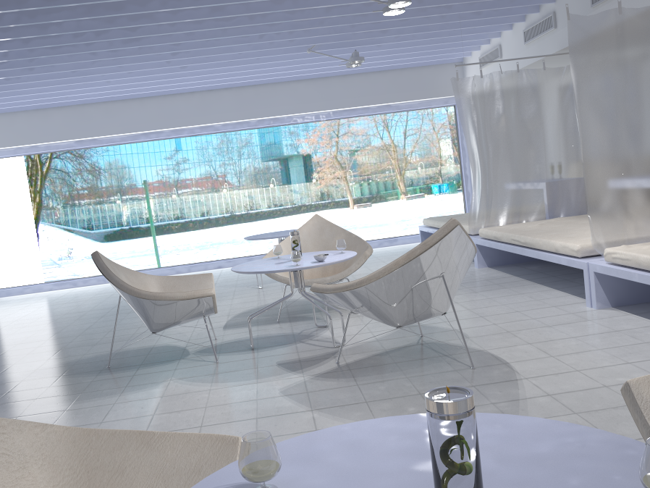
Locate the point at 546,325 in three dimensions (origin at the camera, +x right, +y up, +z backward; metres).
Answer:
(1.33, -0.49, -3.88)

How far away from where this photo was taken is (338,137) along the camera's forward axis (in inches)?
421

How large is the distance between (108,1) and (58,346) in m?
2.61

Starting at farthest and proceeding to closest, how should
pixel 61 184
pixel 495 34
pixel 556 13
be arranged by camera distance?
pixel 61 184 > pixel 495 34 > pixel 556 13

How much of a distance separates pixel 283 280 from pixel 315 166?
19.9 ft

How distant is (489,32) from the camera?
7579mm

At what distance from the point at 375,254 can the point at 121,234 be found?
4475 millimetres

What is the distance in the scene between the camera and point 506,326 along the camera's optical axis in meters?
3.96

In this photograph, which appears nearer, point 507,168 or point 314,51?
point 507,168

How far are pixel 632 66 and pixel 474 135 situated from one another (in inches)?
86.7

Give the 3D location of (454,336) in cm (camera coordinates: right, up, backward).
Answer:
(78, -56, -388)

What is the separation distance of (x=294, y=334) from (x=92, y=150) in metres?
7.21

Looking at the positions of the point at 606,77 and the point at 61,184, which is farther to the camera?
the point at 61,184

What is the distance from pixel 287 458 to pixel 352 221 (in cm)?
976

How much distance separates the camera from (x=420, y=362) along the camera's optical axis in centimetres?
343

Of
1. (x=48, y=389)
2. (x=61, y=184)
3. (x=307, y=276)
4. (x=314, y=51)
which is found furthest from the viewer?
(x=61, y=184)

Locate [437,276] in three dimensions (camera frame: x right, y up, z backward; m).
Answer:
(0.57, -0.16, -3.28)

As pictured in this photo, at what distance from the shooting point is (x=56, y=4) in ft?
14.5

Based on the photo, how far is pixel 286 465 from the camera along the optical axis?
1.09 meters

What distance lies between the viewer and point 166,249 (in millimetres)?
10553

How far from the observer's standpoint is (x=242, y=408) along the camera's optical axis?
3023 millimetres

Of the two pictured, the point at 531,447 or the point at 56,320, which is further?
the point at 56,320

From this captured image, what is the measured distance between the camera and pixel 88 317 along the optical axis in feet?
20.3
